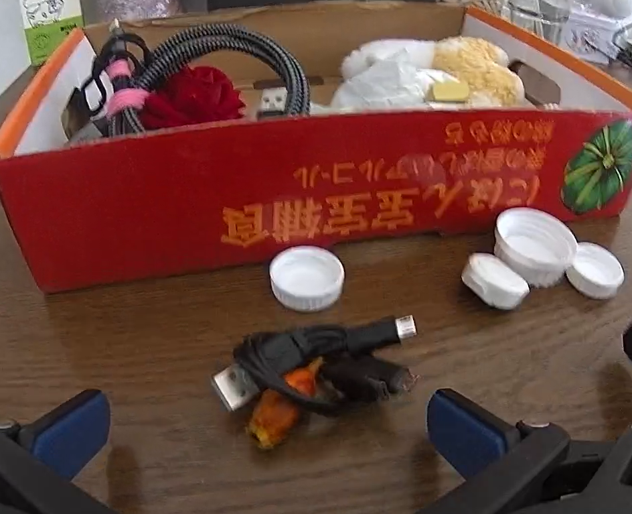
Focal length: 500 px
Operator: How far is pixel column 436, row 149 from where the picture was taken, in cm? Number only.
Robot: 19.9
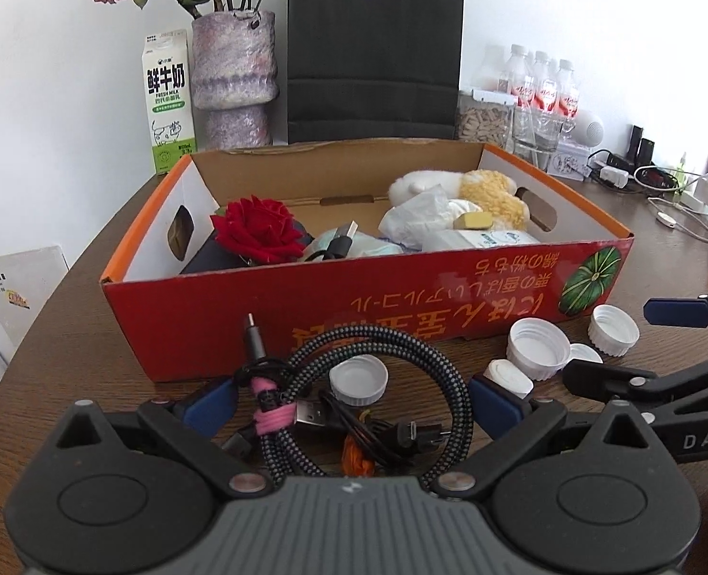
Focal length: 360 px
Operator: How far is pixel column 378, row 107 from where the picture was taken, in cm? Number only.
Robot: 47.2
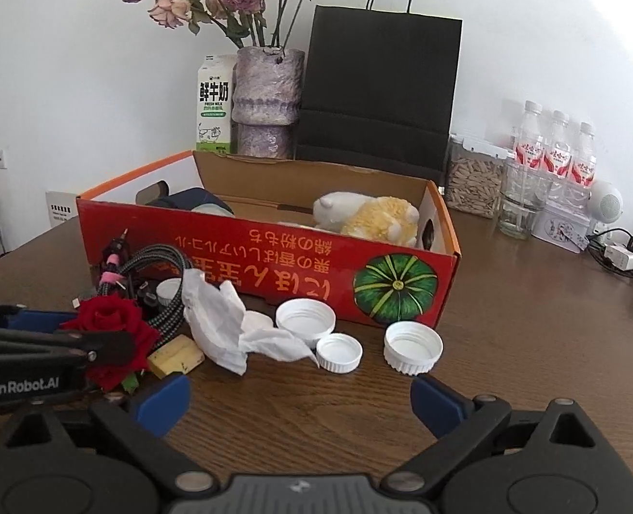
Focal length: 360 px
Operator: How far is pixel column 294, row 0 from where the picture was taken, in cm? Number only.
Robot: 55.7
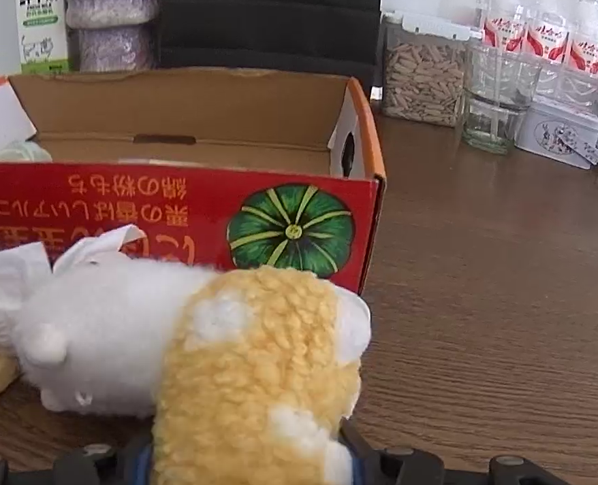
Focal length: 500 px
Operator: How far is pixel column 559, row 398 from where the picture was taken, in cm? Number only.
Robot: 21.2
